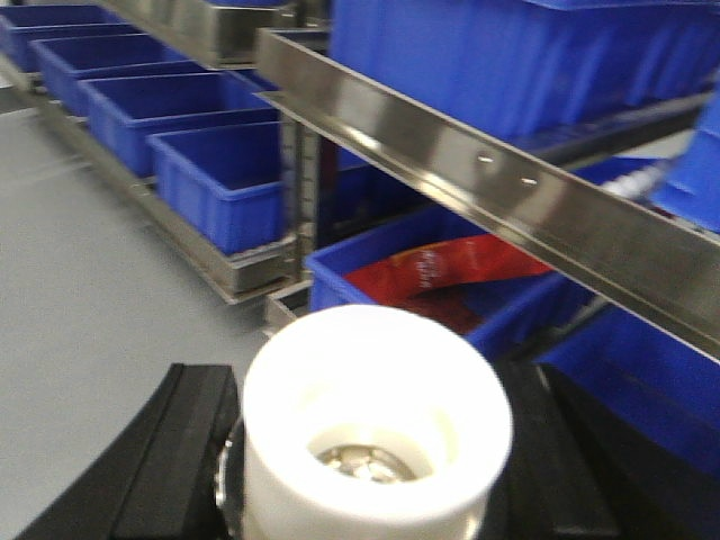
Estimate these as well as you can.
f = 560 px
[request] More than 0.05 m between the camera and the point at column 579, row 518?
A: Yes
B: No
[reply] A
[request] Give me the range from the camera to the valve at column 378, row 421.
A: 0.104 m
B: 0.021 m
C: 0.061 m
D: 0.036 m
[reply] A
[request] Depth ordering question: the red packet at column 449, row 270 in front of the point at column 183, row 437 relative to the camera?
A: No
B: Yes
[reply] A
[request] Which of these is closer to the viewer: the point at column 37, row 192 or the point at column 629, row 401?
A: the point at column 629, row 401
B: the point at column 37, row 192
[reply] A
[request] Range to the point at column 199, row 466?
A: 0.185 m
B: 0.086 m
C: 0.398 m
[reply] B
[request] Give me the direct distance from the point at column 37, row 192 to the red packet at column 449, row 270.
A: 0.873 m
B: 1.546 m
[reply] B
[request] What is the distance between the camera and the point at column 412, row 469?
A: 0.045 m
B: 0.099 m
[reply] B
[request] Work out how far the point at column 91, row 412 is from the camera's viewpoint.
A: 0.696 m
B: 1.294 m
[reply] B
